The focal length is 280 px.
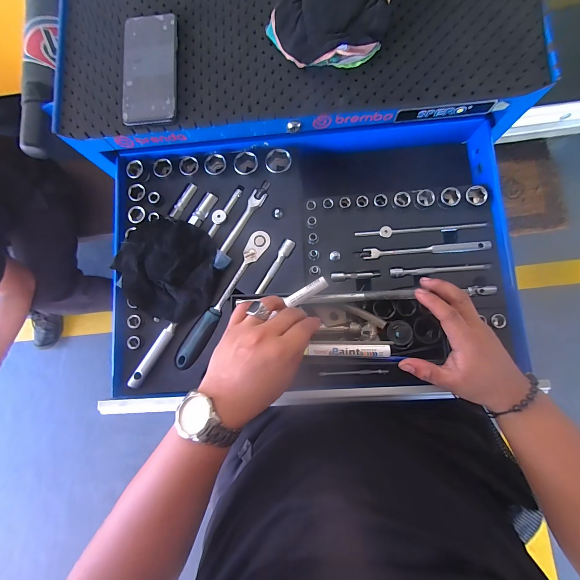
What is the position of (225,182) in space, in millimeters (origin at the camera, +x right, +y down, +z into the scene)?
(-103, -174, 453)

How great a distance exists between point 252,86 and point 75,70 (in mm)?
260

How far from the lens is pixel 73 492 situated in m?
1.421

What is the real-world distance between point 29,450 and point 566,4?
334.2cm

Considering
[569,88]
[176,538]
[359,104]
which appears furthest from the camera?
[569,88]

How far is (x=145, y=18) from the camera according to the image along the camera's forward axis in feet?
1.295

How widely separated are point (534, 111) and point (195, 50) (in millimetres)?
1600

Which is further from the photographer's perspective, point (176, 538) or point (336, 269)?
point (336, 269)

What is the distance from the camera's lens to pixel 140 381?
42.1 cm

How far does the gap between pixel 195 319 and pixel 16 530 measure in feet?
6.093

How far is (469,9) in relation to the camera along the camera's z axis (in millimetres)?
374

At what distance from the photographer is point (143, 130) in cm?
39.1

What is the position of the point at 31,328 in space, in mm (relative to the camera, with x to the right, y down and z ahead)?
(-1211, 182, 1317)

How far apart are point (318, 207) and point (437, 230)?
18.5cm

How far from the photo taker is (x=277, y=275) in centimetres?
43.3

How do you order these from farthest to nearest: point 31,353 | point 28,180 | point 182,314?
point 31,353
point 28,180
point 182,314

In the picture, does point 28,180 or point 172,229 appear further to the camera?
point 28,180

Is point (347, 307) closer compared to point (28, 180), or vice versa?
point (347, 307)

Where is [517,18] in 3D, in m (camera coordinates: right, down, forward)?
(0.297, -0.355, 0.366)

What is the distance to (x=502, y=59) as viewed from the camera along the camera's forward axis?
0.360 m

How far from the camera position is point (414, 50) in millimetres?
376

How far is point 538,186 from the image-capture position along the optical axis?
125.2 centimetres

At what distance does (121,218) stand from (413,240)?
1.497 feet
